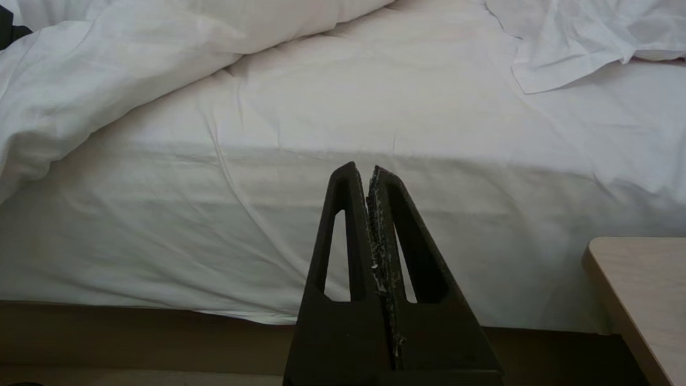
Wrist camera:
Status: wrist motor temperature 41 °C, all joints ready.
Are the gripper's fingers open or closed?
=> Closed, or very nearly closed.
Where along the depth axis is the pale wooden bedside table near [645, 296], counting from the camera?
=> Approx. 323 millimetres
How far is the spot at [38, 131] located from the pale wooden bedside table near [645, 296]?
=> Approx. 524 millimetres
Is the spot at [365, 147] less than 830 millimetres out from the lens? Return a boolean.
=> True
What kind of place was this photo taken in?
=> It looks like a bedroom, beside a bed with white sheets.
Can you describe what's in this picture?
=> A black two-fingered gripper points toward a bed with rumpled white bedding, with the corner of a pale wooden surface at the right.
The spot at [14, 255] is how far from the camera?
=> Approx. 479 millimetres
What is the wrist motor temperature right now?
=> The wrist motor is at 41 °C.
